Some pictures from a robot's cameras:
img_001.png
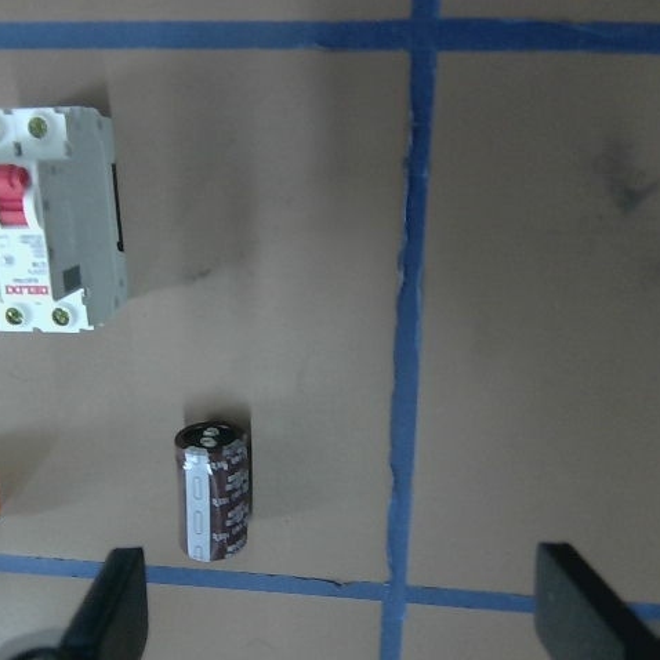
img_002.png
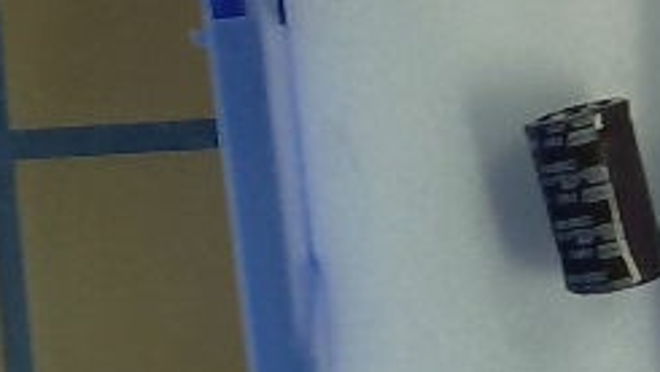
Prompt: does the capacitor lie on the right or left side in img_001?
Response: Left

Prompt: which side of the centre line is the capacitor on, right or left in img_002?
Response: Right

